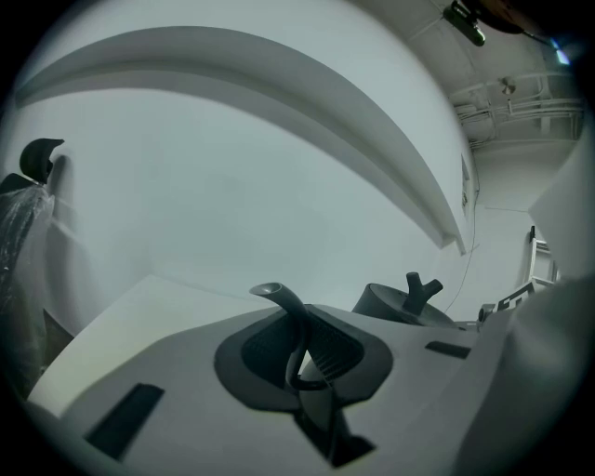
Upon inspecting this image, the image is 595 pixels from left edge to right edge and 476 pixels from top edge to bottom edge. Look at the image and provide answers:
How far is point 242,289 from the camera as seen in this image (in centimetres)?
42.8

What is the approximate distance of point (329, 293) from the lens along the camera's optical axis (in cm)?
54.9

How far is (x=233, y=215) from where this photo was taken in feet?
1.27

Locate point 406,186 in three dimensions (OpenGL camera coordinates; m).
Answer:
(0.599, 0.280, -0.636)

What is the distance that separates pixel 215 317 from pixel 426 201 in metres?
1.19

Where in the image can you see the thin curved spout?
(280, 302)

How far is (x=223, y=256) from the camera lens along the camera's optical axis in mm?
394

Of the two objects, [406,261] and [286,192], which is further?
[406,261]

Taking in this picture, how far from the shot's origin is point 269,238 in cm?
43.3

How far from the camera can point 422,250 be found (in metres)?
0.79

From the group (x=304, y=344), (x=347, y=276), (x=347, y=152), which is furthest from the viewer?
(x=347, y=276)

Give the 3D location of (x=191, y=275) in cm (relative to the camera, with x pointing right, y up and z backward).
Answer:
(-33.0, -12.0, -36.8)

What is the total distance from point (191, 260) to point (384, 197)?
0.80 m

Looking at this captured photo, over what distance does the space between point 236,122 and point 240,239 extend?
0.37 m

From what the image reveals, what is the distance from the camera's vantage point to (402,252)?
68.8 cm

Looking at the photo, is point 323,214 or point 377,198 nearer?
point 323,214

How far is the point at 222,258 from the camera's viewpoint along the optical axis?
394 mm

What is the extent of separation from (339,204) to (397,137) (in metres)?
0.36
